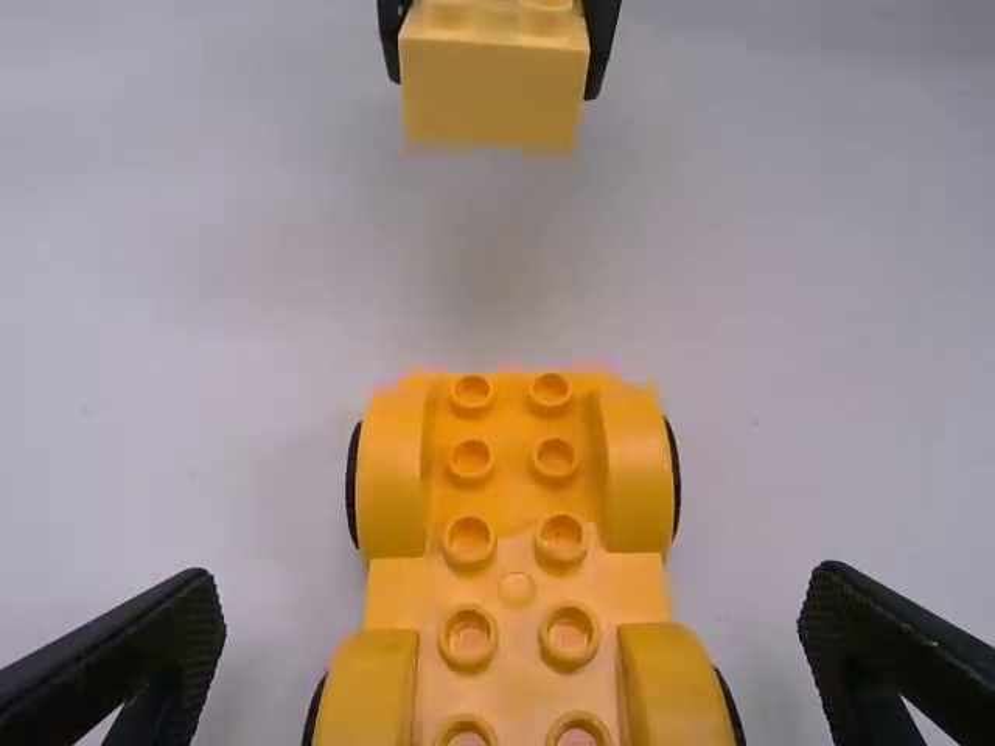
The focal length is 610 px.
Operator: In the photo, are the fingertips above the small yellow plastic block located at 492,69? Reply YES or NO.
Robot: NO.
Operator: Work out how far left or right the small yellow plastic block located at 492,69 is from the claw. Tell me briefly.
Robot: It comes to 4 mm to the left.
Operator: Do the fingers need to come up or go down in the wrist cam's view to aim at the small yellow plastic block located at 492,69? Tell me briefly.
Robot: Go up to aim at the small yellow plastic block located at 492,69.
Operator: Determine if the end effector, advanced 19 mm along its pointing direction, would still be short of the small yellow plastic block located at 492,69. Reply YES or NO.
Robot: YES.
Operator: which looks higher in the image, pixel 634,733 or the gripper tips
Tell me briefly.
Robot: The gripper tips are higher in the image.
